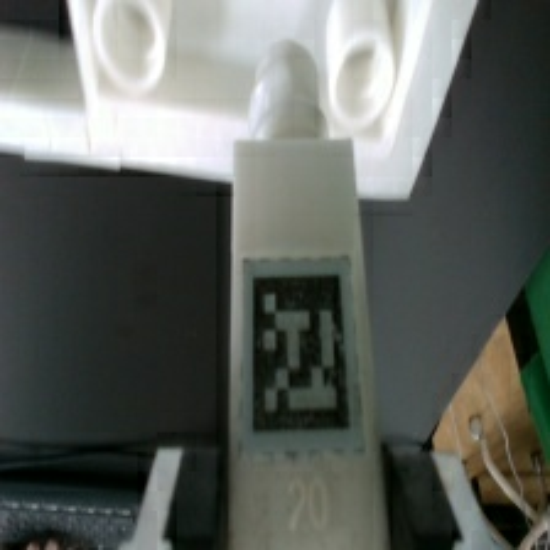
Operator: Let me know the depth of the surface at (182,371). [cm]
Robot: roughly 38.1 centimeters
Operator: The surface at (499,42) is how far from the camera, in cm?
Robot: roughly 22.4 centimeters
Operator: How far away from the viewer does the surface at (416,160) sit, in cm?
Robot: roughly 22.5 centimeters
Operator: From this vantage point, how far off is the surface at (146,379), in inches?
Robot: roughly 15.2 inches
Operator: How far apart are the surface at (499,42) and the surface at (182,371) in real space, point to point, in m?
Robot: roughly 0.301 meters
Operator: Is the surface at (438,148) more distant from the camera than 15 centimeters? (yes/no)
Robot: yes
